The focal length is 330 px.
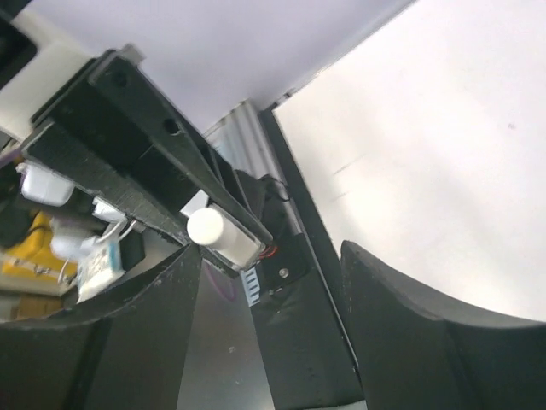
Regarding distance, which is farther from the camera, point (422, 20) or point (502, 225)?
point (422, 20)

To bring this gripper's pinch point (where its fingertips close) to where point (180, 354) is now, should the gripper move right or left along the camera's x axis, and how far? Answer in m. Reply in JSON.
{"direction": "left", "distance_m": 0.031}

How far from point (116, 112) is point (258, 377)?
0.42m

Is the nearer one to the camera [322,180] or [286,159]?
[322,180]

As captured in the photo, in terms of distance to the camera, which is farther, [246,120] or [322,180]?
[246,120]

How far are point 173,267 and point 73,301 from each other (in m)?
2.69

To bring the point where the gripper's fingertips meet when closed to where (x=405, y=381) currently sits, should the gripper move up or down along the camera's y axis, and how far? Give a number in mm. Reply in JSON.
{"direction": "down", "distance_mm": 22}

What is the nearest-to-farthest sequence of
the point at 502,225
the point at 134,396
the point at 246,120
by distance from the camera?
the point at 134,396, the point at 502,225, the point at 246,120

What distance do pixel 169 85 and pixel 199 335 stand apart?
0.47 meters

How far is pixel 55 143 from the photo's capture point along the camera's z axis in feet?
0.53

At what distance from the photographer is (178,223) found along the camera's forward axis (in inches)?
7.10

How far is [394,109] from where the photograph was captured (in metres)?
0.51

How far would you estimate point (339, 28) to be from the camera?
626mm

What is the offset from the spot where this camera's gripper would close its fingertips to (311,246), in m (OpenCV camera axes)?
(0.059, 0.039, 0.359)

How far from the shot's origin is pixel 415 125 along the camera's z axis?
48.1 cm

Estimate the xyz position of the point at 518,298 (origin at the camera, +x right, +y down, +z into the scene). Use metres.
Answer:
(0.258, 0.094, 0.348)

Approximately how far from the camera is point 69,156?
0.17 meters

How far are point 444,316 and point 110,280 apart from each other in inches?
28.91

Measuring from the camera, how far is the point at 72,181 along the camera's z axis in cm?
17.0

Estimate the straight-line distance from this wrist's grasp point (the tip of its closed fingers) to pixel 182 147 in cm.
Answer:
7.7

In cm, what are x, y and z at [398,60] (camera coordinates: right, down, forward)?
(20.3, -24.2, 53.7)

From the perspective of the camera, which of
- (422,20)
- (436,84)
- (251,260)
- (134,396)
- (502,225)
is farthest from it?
(422,20)

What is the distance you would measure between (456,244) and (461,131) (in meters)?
0.15

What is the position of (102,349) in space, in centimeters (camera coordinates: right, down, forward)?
(-3.3, 2.7, 6.4)

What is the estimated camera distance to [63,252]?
720 mm

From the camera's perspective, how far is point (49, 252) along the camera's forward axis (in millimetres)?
2107

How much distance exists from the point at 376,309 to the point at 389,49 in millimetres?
570
